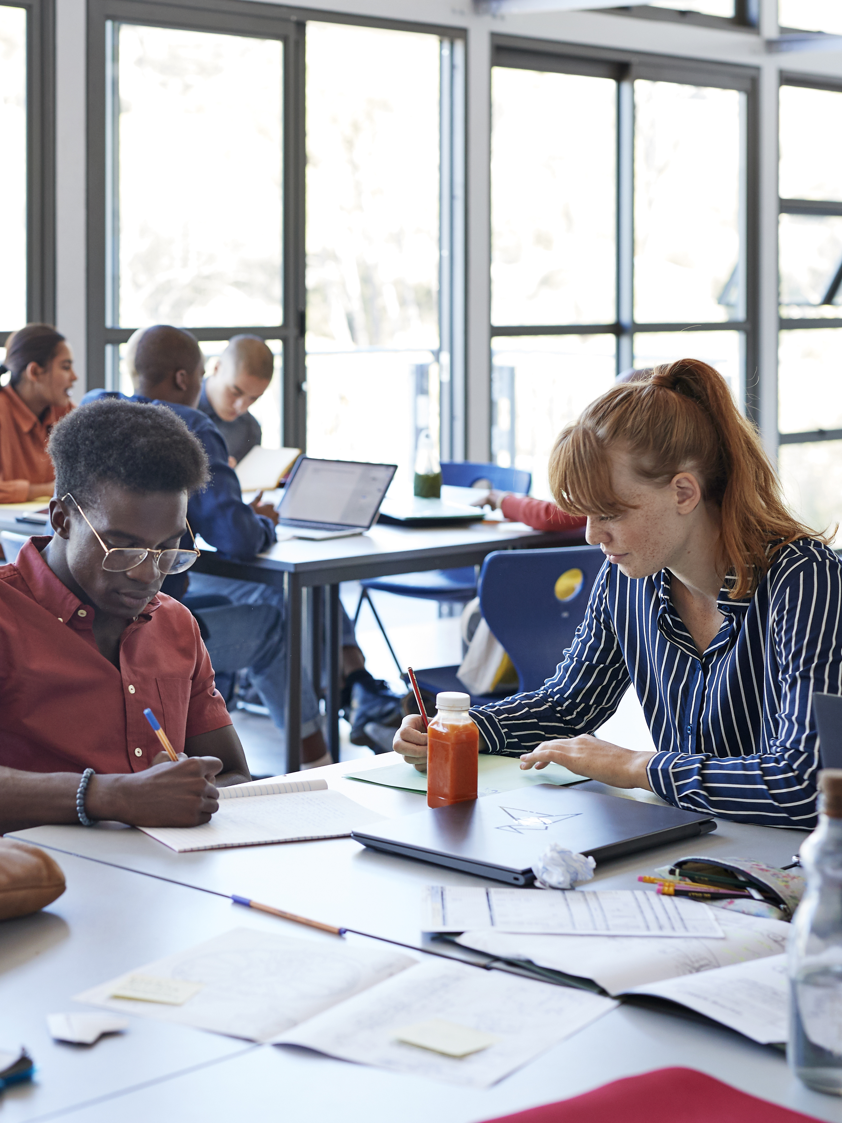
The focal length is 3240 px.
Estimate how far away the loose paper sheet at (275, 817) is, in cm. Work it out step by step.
Endpoints: (142, 831), (368, 809)
Actual size ≈ 27.9 cm
Size in pixels = √((368 − 142)² + (831 − 809)²) = 227 px
Depth = focal length × actual size ÷ size in pixels = 3240 × 27.9 ÷ 227 = 398.2 cm
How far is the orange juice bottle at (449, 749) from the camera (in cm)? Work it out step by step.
Endpoints: (452, 692), (452, 803)
Actual size ≈ 13.8 cm
Size in pixels = 803 − 692 = 111 px
Depth = focal length × actual size ÷ size in pixels = 3240 × 13.8 ÷ 111 = 402.8 cm
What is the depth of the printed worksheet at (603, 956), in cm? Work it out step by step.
Endpoints: (491, 954), (789, 925)
Actual size ≈ 31.9 cm
Size in pixels = √((789 − 491)² + (954 − 925)²) = 299 px
Depth = focal length × actual size ÷ size in pixels = 3240 × 31.9 ÷ 299 = 345.7 cm
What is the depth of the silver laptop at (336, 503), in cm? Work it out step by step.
Endpoints: (280, 500), (383, 499)
Actual size ≈ 24.5 cm
Size in pixels = √((383 − 280)² + (500 − 499)²) = 103 px
Depth = focal length × actual size ÷ size in pixels = 3240 × 24.5 ÷ 103 = 770.7 cm
